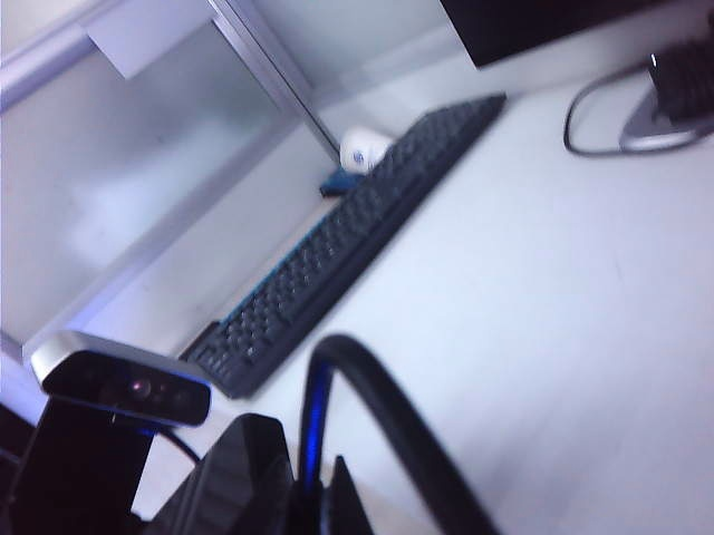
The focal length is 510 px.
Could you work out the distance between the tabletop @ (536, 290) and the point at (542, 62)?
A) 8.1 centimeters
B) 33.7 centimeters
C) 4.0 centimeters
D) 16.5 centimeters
B
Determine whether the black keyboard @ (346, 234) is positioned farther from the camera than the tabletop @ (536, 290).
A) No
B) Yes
B
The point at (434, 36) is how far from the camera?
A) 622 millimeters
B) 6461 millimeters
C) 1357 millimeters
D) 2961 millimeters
A
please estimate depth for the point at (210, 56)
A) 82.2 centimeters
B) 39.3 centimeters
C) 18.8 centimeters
A
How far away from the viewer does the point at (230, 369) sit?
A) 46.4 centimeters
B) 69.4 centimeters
A
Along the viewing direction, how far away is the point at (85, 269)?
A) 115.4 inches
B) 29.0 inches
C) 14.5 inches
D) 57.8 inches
B
